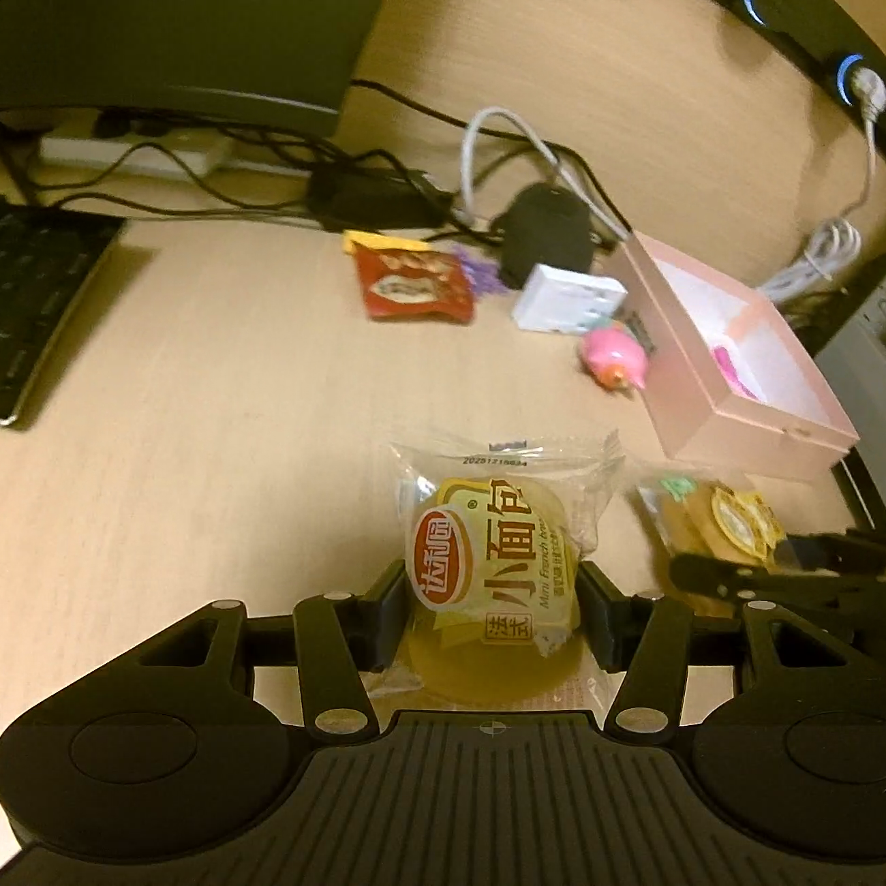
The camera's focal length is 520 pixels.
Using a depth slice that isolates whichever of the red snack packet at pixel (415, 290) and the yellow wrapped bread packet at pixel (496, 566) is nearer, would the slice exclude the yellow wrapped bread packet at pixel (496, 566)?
no
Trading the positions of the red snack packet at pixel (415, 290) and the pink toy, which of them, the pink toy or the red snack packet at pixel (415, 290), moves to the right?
the red snack packet
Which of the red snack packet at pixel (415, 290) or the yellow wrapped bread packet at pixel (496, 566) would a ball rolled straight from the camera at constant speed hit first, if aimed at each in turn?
the yellow wrapped bread packet
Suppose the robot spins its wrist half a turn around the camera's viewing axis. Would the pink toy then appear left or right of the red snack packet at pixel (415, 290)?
left
